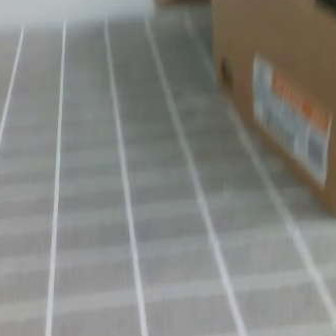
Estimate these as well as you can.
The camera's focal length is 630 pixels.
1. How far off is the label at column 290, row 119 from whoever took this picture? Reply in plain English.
Looking through the camera, the label at column 290, row 119 is about 41.1 centimetres away.
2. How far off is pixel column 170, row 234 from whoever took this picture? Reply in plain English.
Looking through the camera, pixel column 170, row 234 is about 38.0 centimetres away.
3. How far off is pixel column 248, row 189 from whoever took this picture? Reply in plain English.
Looking through the camera, pixel column 248, row 189 is about 41.5 centimetres away.
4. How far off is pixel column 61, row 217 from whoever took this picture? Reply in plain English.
Looking through the camera, pixel column 61, row 217 is about 40.0 centimetres away.
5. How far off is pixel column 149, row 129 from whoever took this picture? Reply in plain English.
Looking through the camera, pixel column 149, row 129 is about 49.2 centimetres away.
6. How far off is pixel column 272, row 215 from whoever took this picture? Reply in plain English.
Looking through the camera, pixel column 272, row 215 is about 39.1 centimetres away.
